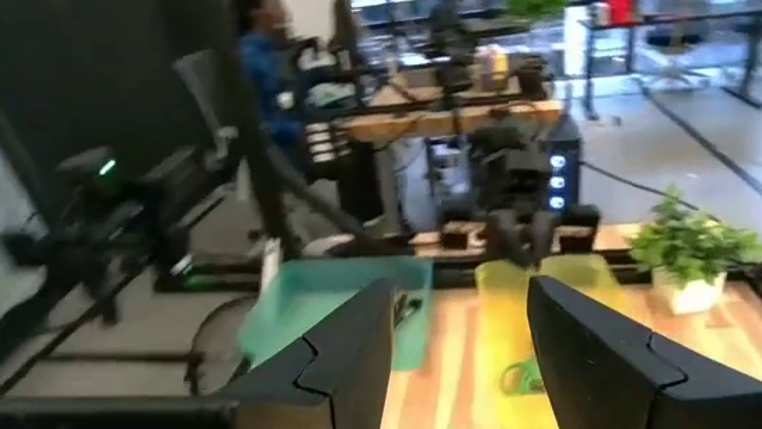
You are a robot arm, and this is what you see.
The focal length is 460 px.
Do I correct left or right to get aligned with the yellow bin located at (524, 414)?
right
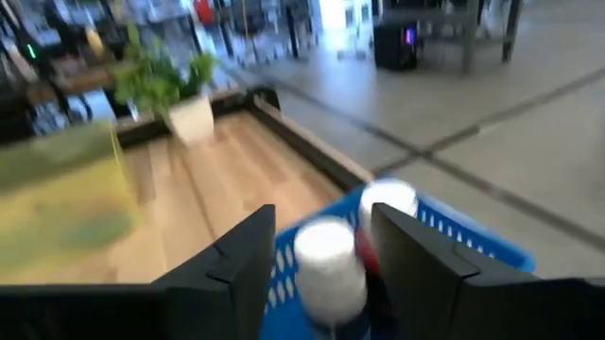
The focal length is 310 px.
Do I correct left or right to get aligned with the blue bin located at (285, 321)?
left
